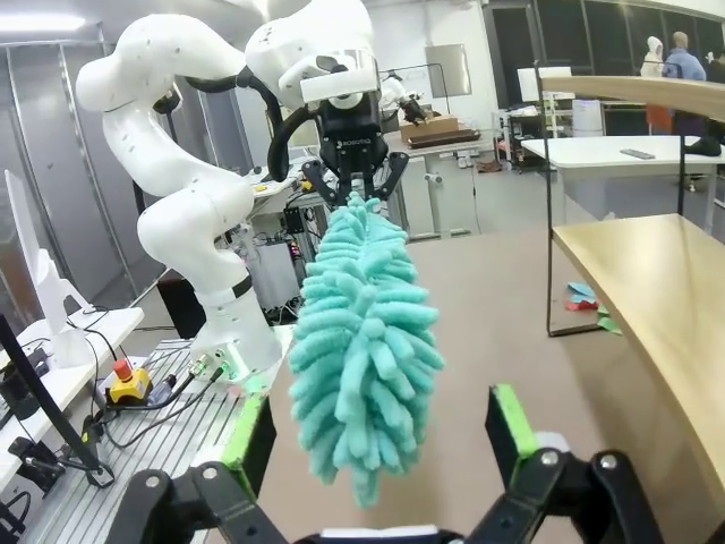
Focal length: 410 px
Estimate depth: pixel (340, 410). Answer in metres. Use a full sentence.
The estimated depth of pixel (340, 410) from the camera is 0.145 metres.
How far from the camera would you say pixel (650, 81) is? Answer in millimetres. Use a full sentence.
Pixel (650, 81) has a depth from the camera of 175 millimetres.
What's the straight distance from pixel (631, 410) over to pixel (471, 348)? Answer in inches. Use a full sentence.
Going straight from pixel (631, 410) to pixel (471, 348) covers 9.3 inches.
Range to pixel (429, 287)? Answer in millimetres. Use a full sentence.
From the viewpoint of this photo, pixel (429, 287) is 726 millimetres away.
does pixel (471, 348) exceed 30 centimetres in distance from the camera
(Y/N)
Y
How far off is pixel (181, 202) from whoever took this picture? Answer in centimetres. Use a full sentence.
The z-distance from the camera to pixel (181, 202) is 65.4 centimetres.
